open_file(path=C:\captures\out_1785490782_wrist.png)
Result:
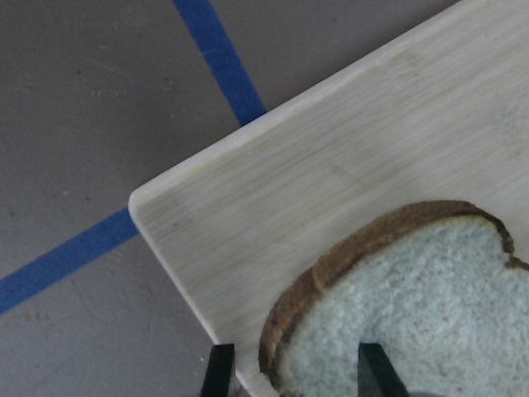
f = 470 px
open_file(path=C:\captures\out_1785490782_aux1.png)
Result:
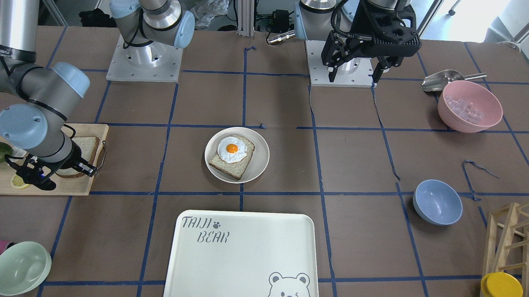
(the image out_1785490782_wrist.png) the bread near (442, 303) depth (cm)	15.4
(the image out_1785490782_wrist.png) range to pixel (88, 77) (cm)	14.1
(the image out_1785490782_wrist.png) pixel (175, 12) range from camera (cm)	14.2
